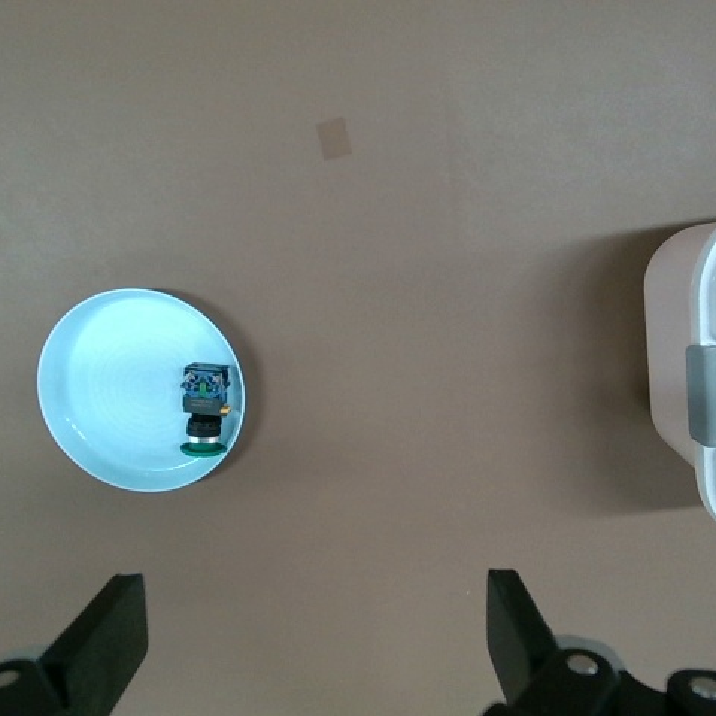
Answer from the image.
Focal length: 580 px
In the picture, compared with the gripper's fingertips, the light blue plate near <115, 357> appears higher.
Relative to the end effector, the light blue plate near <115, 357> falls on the left.
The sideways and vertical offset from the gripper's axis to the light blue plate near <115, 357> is 20.8 cm to the left and 3.7 cm up.
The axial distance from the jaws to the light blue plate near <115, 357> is 36.2 cm.
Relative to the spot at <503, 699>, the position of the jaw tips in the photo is higher.
